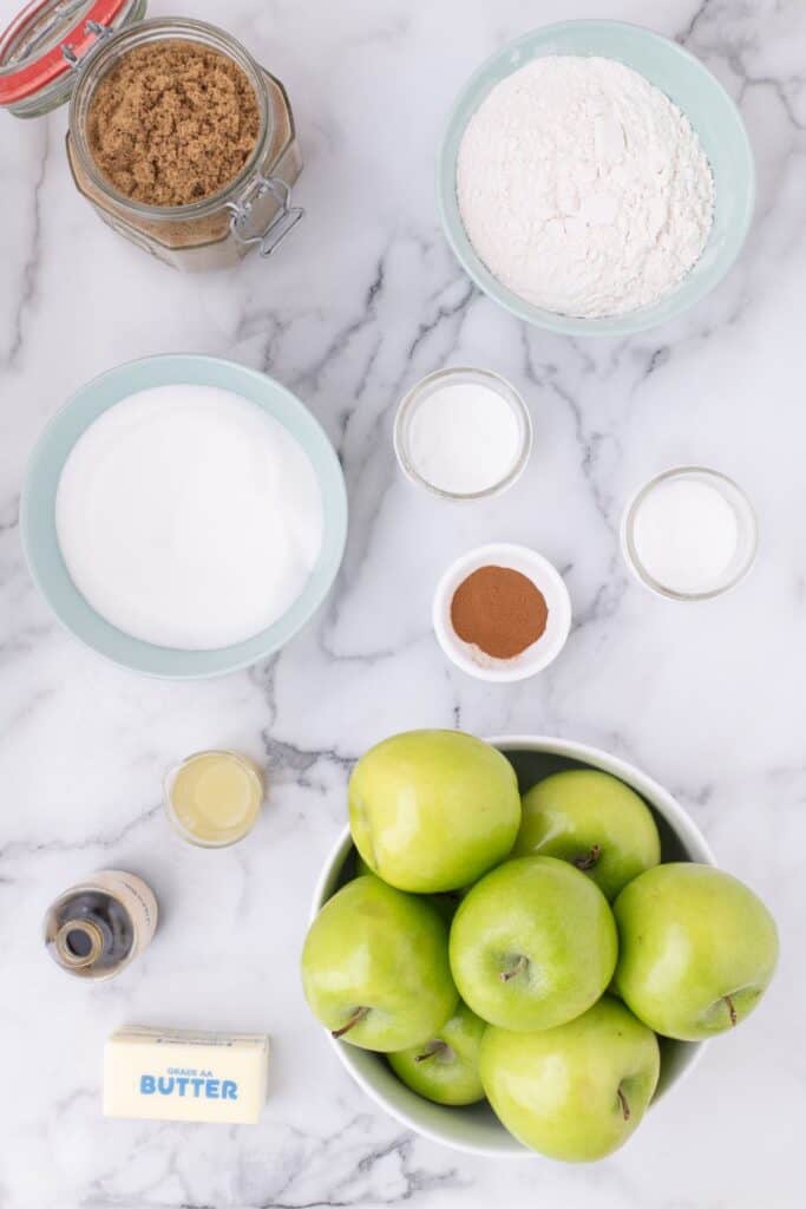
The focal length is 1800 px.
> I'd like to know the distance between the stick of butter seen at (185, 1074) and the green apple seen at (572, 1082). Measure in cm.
about 25.1 cm
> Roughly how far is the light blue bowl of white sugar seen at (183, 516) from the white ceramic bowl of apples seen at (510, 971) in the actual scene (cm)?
about 29.7 cm
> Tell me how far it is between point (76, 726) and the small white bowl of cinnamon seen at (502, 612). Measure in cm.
about 22.9 cm
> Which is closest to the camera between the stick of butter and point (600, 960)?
point (600, 960)
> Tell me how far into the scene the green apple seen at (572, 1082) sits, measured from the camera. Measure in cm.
about 74.1 cm
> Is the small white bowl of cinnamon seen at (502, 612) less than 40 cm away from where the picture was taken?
nope
